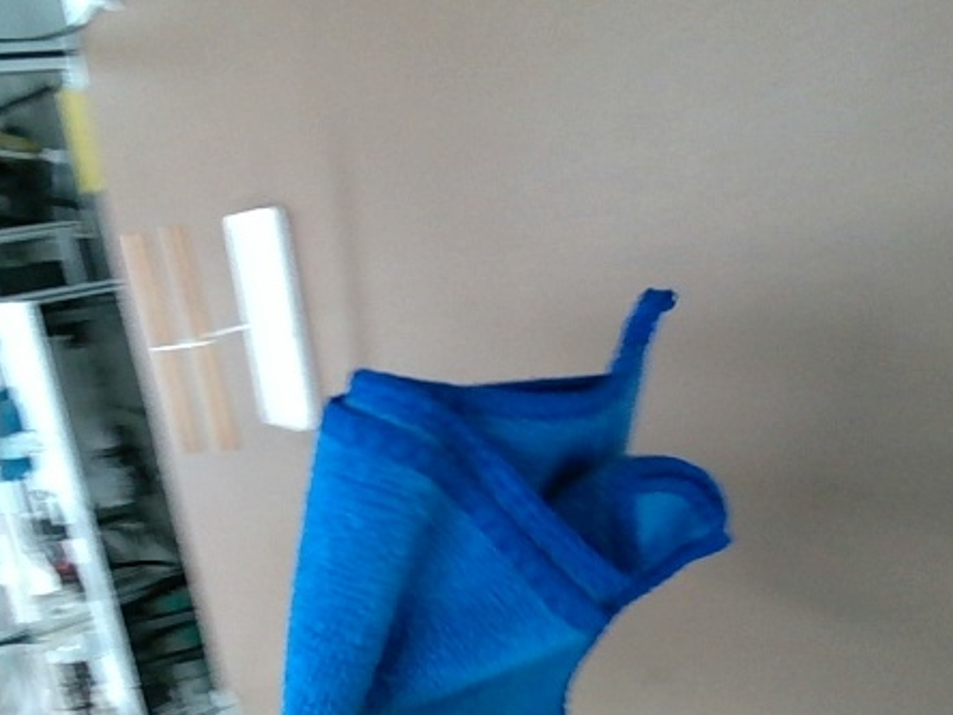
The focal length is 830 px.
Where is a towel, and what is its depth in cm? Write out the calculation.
Position in the image: (468, 638)
Endpoints: (303, 522), (646, 594)
Size in the image = sqrt((646 - 303)^2 + (594 - 522)^2) = 350 px
Physical size ≈ 6.3 cm
Distance from the camera = focal length * physical size / size in the image = 830 * 6.3 / 350 = 14.9 cm
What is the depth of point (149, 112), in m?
1.087
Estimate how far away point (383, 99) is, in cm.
66.1
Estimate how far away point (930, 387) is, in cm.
37.6
